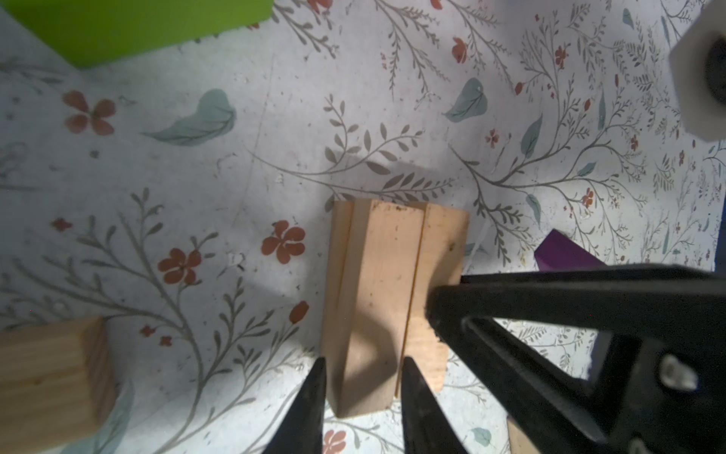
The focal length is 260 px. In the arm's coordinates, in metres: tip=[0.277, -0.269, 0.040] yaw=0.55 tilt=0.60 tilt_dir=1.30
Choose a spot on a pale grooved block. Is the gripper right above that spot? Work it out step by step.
Pale grooved block: pixel (364, 324)
Going straight down, the gripper lands at: (361, 375)
Error right in the picture: about 0.000 m
Error up in the picture: about 0.019 m
Picture right, in the arm's axes = (cos(yaw), sin(yaw)) = (cos(0.55), sin(0.55)) = (0.853, 0.523)
Picture up, in the arm's axes = (-sin(yaw), cos(yaw)) = (-0.523, 0.853)
Move = error right * picture right + error up * picture up = 0.000 * (0.853, 0.523) + 0.019 * (-0.523, 0.853) = (-0.010, 0.016) m
Target = tip + move = (0.277, -0.269) + (-0.010, 0.016) = (0.267, -0.253) m
Distance to move = sqrt((-0.010)^2 + 0.016^2) = 0.019 m
Lined up (within 0.02 m)? 0.019 < 0.02, so yes
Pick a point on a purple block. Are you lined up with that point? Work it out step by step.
Purple block: pixel (558, 254)
Going straight down, the gripper lands at: (361, 375)
Error right in the picture: about 0.165 m
Error up in the picture: about 0.027 m
Picture right, in the arm's axes = (cos(yaw), sin(yaw)) = (cos(0.55), sin(0.55)) = (0.853, 0.523)
Picture up, in the arm's axes = (-sin(yaw), cos(yaw)) = (-0.523, 0.853)
Move = error right * picture right + error up * picture up = 0.165 * (0.853, 0.523) + 0.027 * (-0.523, 0.853) = (0.127, 0.109) m
Target = tip + move = (0.277, -0.269) + (0.127, 0.109) = (0.404, -0.160) m
Distance to move = sqrt(0.127^2 + 0.109^2) = 0.167 m
Lined up (within 0.02 m)? 0.167 >= 0.02, so no
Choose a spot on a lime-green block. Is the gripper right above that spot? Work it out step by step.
Lime-green block: pixel (94, 32)
Going straight down, the gripper lands at: (361, 375)
Error right in the picture: about -0.071 m
Error up in the picture: about 0.099 m
Picture right, in the arm's axes = (cos(yaw), sin(yaw)) = (cos(0.55), sin(0.55)) = (0.853, 0.523)
Picture up, in the arm's axes = (-sin(yaw), cos(yaw)) = (-0.523, 0.853)
Move = error right * picture right + error up * picture up = -0.071 * (0.853, 0.523) + 0.099 * (-0.523, 0.853) = (-0.112, 0.047) m
Target = tip + move = (0.277, -0.269) + (-0.112, 0.047) = (0.165, -0.222) m
Distance to move = sqrt((-0.112)^2 + 0.047^2) = 0.121 m
Lined up (within 0.02 m)? 0.121 >= 0.02, so no
